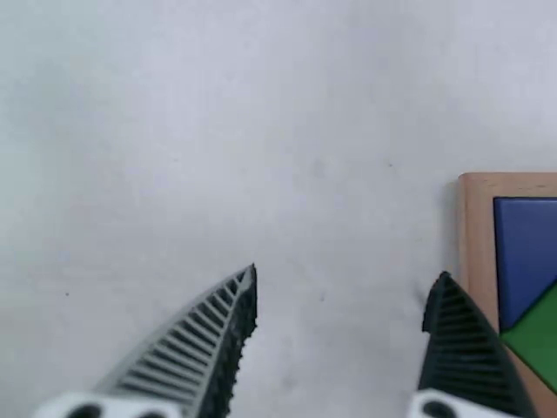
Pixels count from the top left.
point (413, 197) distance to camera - 6.3 inches.
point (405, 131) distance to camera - 6.4 inches.
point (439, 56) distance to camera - 6.5 inches.
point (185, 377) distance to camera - 3.3 inches.
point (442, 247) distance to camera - 6.1 inches.
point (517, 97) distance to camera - 6.3 inches.
